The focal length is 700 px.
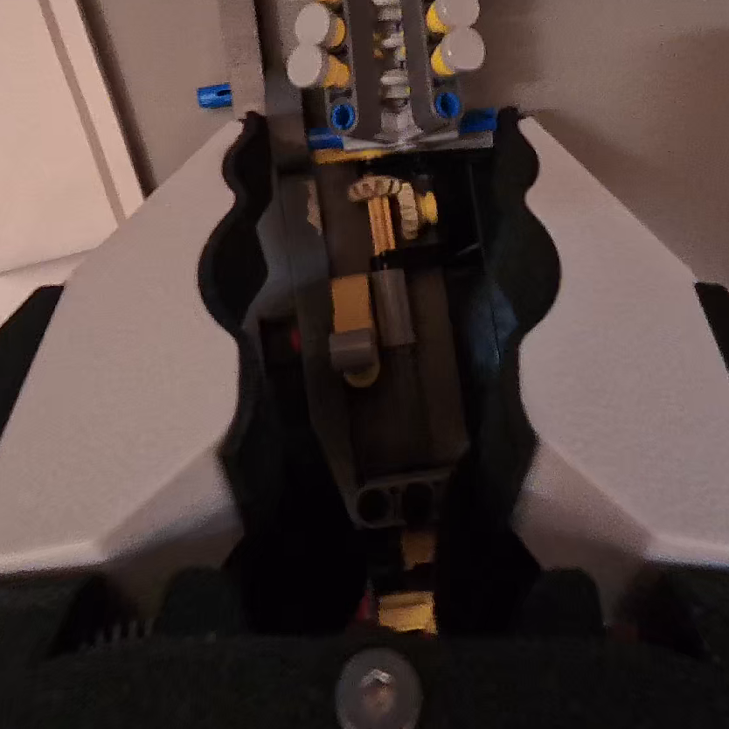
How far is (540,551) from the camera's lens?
0.079 metres

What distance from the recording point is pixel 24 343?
8.7 cm

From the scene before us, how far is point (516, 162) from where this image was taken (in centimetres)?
11.6

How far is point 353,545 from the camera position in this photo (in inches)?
5.51

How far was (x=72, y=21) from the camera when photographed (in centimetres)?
14.7

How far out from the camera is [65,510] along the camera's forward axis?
0.072 meters

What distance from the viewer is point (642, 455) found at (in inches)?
2.92

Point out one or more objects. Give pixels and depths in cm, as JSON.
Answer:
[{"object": "long dark chassis", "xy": [396, 349], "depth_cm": 14.7}, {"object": "grey engine block", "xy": [382, 12], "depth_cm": 12.3}]
